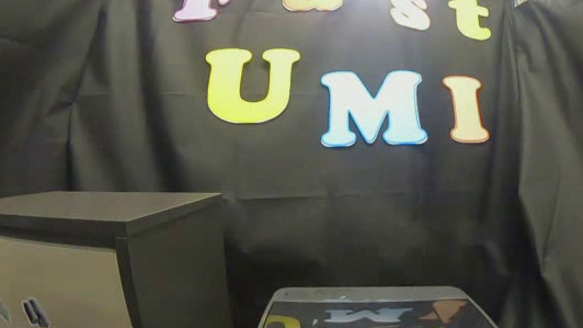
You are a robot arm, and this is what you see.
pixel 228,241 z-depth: 1.13 m
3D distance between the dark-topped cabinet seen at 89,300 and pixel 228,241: 0.81 m
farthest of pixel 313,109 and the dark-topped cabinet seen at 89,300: pixel 313,109
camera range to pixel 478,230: 1.16 m
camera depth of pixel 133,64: 1.19 m
